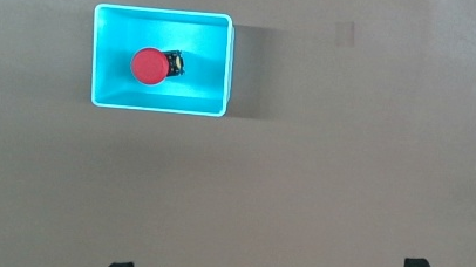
the red button width estimate:
1.5 inches
